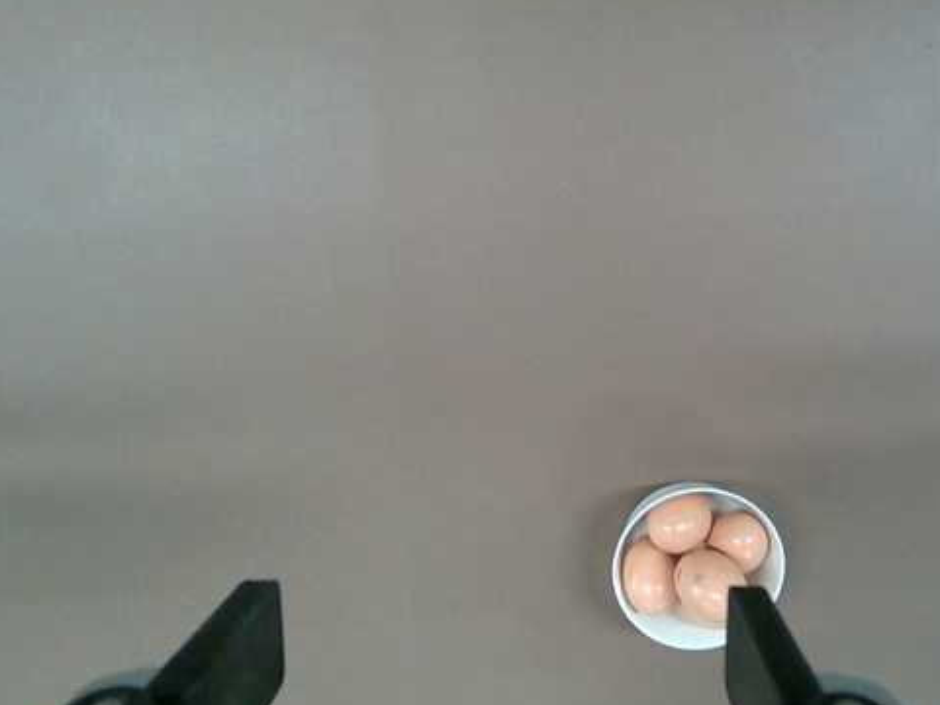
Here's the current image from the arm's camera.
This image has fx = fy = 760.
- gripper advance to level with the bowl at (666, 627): 0.34 m
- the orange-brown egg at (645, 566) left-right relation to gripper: right
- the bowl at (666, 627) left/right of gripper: right
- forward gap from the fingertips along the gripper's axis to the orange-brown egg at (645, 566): 0.34 m
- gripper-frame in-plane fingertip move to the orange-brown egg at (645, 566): 0.07 m to the right, 0.14 m down
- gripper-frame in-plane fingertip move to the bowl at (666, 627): 0.09 m to the right, 0.19 m down
